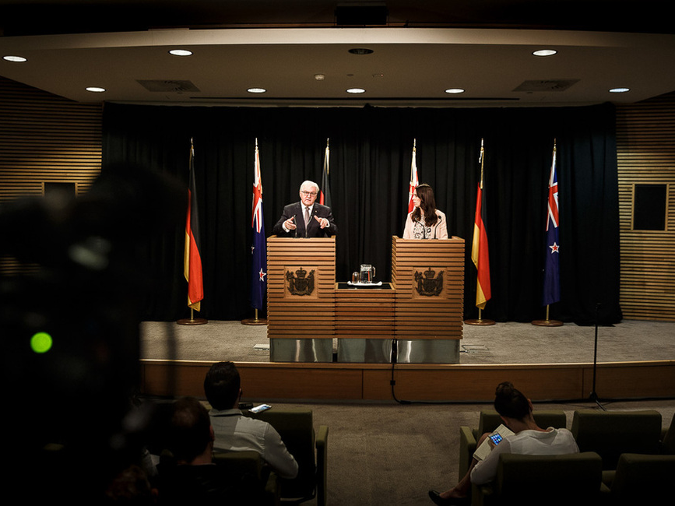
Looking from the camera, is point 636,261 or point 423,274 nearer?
point 423,274

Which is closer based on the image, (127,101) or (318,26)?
(318,26)

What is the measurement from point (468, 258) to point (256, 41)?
14.7ft

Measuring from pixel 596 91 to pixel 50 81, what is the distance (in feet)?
20.4

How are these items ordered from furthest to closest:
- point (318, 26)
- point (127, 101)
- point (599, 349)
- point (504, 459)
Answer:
point (127, 101) → point (599, 349) → point (318, 26) → point (504, 459)

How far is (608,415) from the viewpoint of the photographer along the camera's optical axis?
11.2ft

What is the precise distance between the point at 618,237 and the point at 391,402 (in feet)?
14.0

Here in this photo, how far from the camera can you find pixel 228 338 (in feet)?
23.5

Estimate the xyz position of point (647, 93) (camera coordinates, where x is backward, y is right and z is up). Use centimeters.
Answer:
(-755, 373, 192)

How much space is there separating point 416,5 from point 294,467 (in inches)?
188

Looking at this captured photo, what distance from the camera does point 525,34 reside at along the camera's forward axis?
5151mm

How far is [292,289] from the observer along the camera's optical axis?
5814 mm

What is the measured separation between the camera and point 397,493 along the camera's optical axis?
157 inches

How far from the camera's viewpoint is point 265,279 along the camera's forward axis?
788 centimetres

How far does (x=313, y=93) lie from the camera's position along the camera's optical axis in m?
7.55

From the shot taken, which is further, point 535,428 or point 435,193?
point 435,193

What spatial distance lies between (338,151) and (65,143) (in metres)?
3.59

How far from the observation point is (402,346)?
5.91 meters

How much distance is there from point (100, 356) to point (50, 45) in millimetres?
5542

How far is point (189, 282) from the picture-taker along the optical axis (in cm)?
769

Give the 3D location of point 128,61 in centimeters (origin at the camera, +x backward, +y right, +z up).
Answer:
(-583, -197, 180)

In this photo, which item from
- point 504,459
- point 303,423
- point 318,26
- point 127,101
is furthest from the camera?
point 127,101

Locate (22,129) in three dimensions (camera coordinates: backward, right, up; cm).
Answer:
(-801, -409, 160)
